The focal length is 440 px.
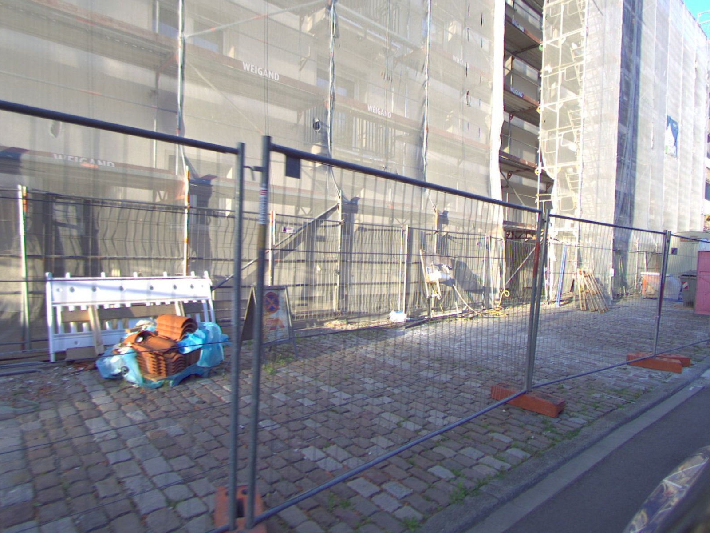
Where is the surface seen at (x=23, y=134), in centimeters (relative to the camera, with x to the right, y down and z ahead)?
(-508, -194, 638)

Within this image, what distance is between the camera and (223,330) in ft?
23.0

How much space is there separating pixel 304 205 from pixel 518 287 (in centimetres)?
1117

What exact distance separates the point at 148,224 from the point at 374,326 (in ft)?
14.9

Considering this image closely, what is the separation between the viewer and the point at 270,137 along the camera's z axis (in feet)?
6.56

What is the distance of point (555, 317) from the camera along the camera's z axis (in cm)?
1155

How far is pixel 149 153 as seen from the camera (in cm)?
769

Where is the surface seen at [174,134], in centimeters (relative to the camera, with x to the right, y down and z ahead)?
(-79, -55, 187)

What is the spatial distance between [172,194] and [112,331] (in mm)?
2309

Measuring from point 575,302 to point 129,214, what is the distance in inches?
538

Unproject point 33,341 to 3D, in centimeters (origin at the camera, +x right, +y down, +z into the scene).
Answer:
(-386, 87, 502)

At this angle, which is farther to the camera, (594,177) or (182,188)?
(594,177)

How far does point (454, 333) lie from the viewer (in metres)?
8.48

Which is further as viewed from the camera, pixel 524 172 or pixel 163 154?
pixel 524 172

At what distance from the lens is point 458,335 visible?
8.34 metres

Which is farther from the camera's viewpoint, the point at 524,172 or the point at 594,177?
the point at 524,172

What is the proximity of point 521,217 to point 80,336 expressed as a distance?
1558 centimetres

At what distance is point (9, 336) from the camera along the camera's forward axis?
5.69 metres

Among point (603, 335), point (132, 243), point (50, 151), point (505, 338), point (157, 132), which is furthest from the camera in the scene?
point (603, 335)

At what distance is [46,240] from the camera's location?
722 cm

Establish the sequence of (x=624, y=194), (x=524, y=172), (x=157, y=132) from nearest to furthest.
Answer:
(x=157, y=132) < (x=524, y=172) < (x=624, y=194)

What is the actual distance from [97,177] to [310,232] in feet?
15.6

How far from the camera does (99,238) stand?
7719 millimetres
